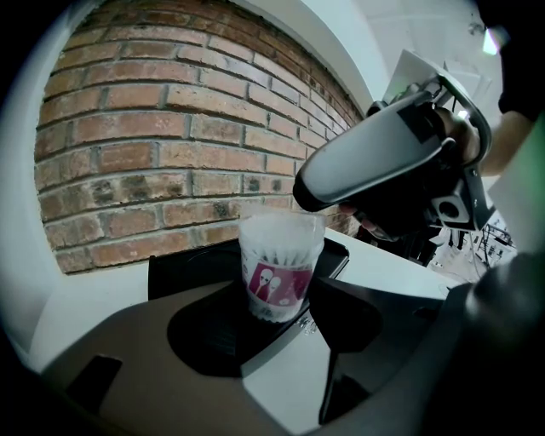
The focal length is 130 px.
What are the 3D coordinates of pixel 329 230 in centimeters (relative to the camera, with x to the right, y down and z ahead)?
(21.8, 5.0, 47.3)

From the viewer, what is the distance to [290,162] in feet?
1.25

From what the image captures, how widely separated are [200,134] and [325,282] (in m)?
0.30

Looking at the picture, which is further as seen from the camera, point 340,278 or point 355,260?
point 355,260

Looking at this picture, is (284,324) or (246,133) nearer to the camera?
(284,324)

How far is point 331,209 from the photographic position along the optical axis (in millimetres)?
657

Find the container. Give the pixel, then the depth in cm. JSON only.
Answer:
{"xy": [275, 286], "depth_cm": 6.7}

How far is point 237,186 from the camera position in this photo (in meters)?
0.29

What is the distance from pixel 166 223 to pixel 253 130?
28.2cm

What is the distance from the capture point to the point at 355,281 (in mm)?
222

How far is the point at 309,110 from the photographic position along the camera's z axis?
36.7 cm

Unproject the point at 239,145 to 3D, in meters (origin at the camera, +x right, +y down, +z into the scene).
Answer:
(-0.077, -0.165, 0.266)

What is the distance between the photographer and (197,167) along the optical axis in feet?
0.73

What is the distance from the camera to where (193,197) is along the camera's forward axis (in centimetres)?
23.6

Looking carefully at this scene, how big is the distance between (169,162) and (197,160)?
2.11 inches

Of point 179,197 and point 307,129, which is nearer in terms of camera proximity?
point 179,197

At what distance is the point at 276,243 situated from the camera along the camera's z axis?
0.204ft

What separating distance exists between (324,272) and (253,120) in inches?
13.50
